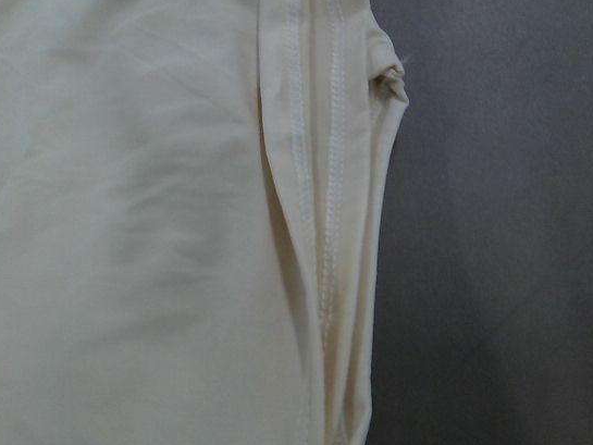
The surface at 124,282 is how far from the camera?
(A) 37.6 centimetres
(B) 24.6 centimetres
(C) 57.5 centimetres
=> B
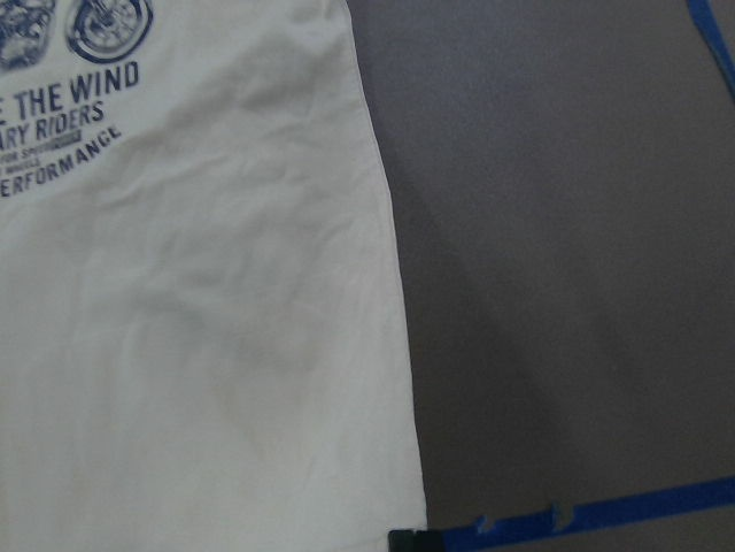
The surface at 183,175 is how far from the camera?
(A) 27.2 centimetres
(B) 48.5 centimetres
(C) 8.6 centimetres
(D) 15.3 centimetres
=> A
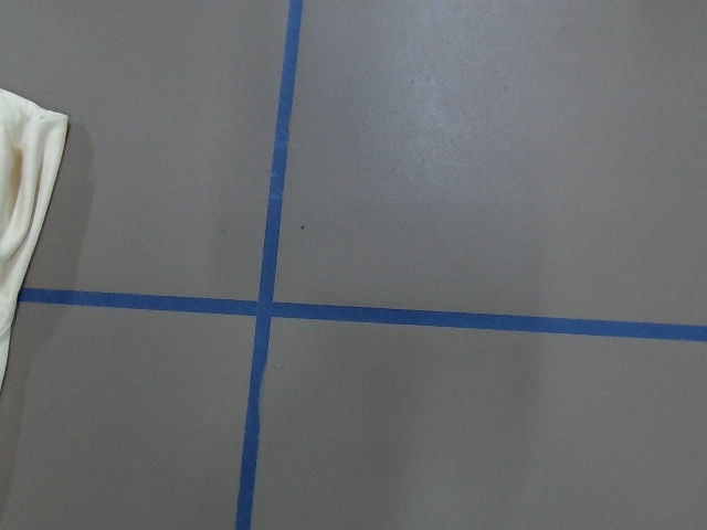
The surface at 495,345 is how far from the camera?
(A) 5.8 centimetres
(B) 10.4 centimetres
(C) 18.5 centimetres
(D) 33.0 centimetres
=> D
